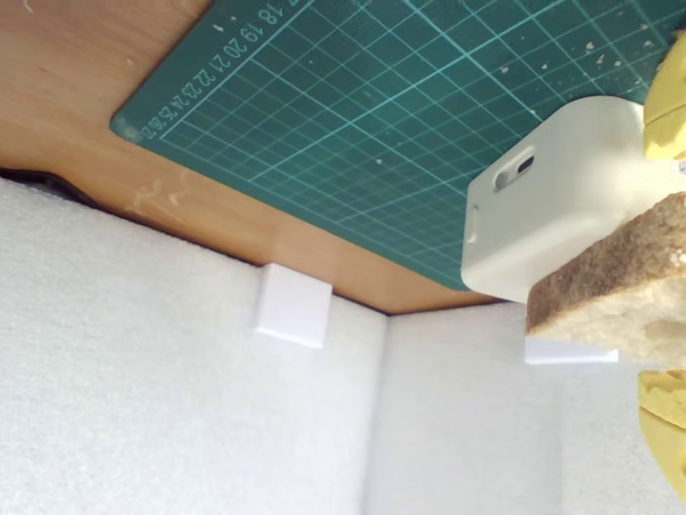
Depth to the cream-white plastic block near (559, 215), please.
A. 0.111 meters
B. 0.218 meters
B. 0.218 meters
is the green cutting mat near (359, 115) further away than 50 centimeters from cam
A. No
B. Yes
A. No
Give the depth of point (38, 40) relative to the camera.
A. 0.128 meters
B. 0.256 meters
B. 0.256 meters
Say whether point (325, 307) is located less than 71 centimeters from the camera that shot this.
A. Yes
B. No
A. Yes
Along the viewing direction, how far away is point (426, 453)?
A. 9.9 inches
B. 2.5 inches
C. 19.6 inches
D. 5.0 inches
C. 19.6 inches
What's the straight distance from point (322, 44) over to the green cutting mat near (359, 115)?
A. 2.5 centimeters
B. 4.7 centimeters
B. 4.7 centimeters
